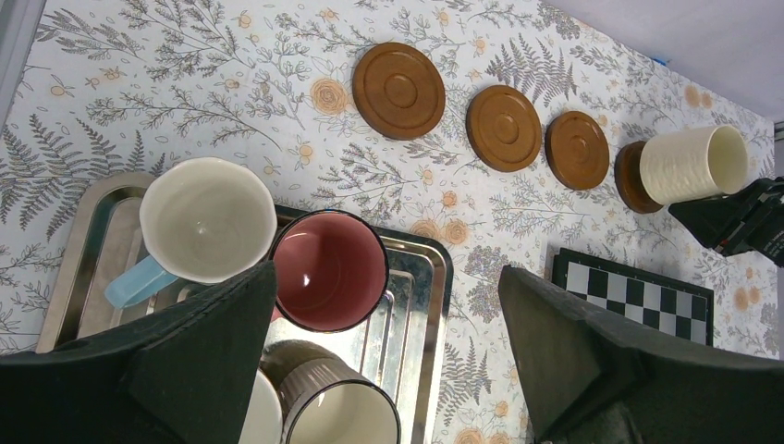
Operator: Where does the pink patterned mug near (x=330, y=270) sit, left or right, with respect to the gripper?
Robot: To grasp the pink patterned mug near (x=330, y=270), the jaws have to slide left.
Operator: Where does the light blue mug near (x=209, y=216) sit, left or right, with respect to the gripper?
Robot: To grasp the light blue mug near (x=209, y=216), the jaws have to slide left.
Operator: distance camera the light blue mug near (x=209, y=216)
Robot: From the lens, the light blue mug near (x=209, y=216) is about 345 millimeters away.
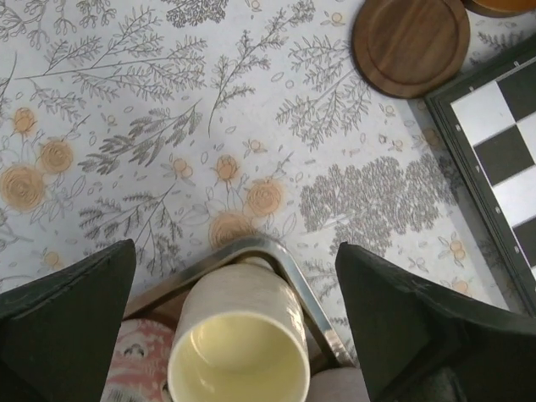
Operator: Where does the tray near (x=306, y=292) sit, left or right, with respect to the gripper?
Robot: To grasp the tray near (x=306, y=292), the jaws have to slide right.
Operator: distance camera the cream-yellow cup near (x=240, y=347)
Robot: From the lens, the cream-yellow cup near (x=240, y=347) is about 299 millimeters away.
